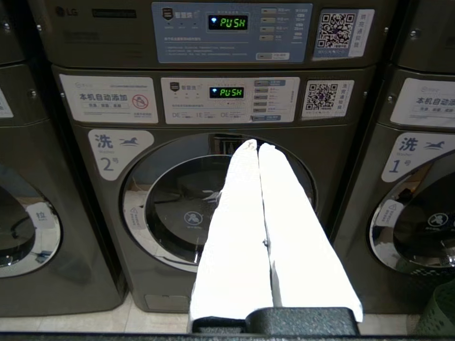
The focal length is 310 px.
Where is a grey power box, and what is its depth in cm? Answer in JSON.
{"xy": [103, 33], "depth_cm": 55.5}
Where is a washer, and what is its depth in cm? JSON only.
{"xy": [436, 219], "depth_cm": 90.0}
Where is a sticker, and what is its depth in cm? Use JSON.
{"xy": [438, 103], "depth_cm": 66.0}
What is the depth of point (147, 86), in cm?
62.2
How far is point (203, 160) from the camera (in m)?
0.768
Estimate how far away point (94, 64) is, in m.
0.593
